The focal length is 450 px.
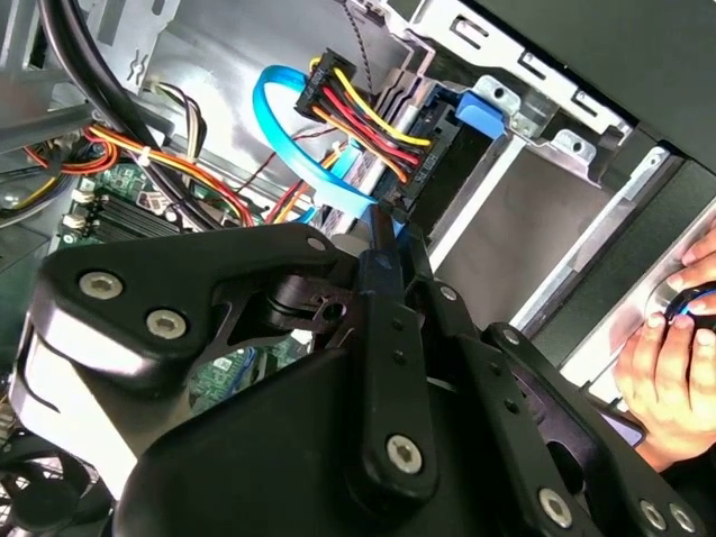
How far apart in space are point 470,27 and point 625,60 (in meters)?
0.048

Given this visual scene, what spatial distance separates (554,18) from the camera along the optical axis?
0.127 meters

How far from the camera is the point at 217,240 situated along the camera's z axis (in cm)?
9.5

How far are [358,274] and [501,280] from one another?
15.2 centimetres

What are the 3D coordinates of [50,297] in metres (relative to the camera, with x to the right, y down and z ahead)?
(-0.046, 0.004, 0.065)

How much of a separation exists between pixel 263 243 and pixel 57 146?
0.754 ft

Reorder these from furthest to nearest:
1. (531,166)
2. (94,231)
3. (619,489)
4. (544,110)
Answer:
(94,231) → (531,166) → (544,110) → (619,489)

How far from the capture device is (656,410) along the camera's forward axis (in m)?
0.391

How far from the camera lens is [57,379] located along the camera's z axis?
7.0cm

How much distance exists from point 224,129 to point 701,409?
0.428 meters

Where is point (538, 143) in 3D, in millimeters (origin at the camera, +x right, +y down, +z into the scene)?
(66, -45, 160)

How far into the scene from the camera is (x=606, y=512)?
0.268 feet

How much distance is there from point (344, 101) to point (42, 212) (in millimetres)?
276

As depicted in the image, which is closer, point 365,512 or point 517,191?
point 365,512

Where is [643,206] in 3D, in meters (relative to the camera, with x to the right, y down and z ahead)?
(0.100, -0.022, 0.155)

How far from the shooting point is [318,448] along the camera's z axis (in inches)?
2.67

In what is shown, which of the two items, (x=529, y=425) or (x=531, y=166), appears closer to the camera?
(x=529, y=425)

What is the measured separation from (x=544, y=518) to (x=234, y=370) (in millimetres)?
340

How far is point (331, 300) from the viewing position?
0.114 metres

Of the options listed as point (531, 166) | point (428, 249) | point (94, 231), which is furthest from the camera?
point (94, 231)

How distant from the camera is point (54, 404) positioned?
2.90 inches

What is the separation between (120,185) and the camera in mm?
301

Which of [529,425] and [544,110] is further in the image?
[544,110]
